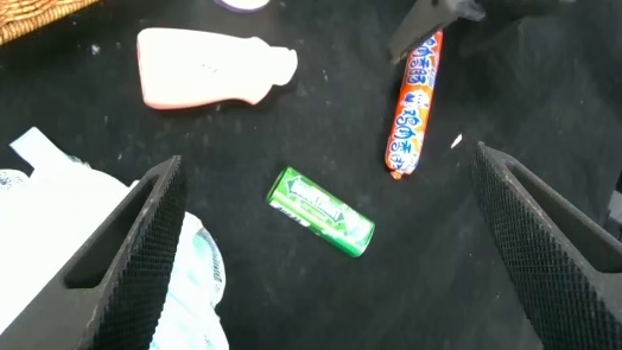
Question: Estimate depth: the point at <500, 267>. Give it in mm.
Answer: About 355 mm.

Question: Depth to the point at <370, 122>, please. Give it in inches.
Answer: About 13.3 in.

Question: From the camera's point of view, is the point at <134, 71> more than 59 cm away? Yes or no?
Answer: No.

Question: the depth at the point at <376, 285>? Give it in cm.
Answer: About 29.5 cm.

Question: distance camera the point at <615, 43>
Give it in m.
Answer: About 0.562 m.

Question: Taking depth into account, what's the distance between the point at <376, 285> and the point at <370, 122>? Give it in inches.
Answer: About 5.4 in.

